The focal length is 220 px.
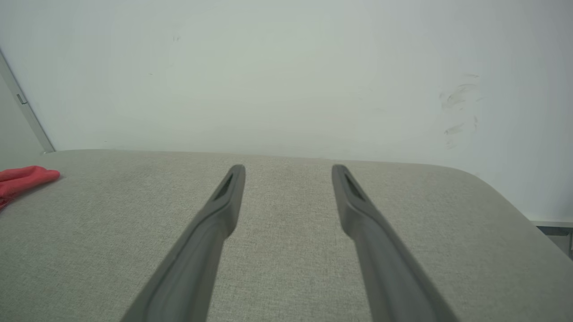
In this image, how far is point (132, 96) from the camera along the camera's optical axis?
2.199 ft

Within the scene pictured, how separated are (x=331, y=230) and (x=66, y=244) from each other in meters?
0.353

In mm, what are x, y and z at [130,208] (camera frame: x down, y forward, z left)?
(78, 331, 238)

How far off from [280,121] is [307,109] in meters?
0.087

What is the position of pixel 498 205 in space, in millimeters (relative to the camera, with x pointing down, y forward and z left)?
(79, 353, -361)

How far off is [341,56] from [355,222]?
1.801ft

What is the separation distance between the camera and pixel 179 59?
0.597 m

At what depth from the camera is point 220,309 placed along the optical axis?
0.684ft

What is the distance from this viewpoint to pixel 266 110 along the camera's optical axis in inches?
24.82

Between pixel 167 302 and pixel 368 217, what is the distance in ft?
0.209

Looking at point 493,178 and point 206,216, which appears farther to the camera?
point 493,178

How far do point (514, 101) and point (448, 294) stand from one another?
586 mm

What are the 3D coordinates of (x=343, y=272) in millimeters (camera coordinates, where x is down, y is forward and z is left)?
(127, 240, -65)

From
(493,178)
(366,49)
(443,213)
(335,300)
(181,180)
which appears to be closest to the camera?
(335,300)

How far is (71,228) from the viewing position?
29.7 cm

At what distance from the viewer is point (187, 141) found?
2.358 feet

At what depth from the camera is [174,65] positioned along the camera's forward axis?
606 mm

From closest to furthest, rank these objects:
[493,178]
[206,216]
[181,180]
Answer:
1. [206,216]
2. [181,180]
3. [493,178]

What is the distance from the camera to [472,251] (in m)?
0.264

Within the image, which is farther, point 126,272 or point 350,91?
point 350,91

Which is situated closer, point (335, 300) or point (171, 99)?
point (335, 300)

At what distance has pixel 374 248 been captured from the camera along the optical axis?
6.7 cm

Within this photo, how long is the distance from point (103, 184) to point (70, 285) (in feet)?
0.688
